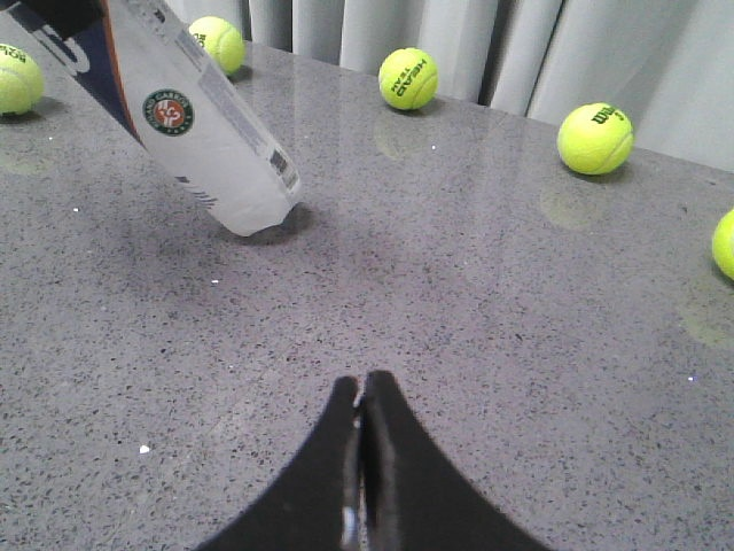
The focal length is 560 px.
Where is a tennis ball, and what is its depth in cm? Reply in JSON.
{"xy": [594, 134], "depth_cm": 52.1}
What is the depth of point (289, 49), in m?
0.80
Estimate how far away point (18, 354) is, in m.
0.33
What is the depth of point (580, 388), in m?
0.35
